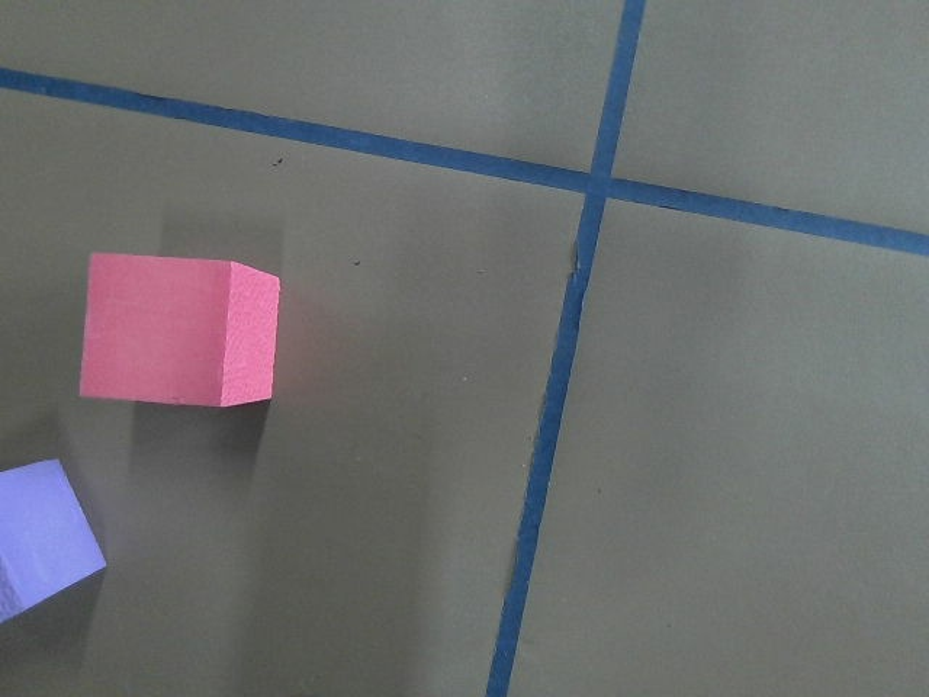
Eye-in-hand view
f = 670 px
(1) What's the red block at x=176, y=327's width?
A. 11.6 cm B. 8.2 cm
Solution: B
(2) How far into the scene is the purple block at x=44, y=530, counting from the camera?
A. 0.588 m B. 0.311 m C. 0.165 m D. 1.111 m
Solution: B
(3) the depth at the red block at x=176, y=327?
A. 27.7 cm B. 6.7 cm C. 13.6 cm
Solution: A
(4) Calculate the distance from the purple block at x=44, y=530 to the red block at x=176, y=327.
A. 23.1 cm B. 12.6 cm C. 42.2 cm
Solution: B
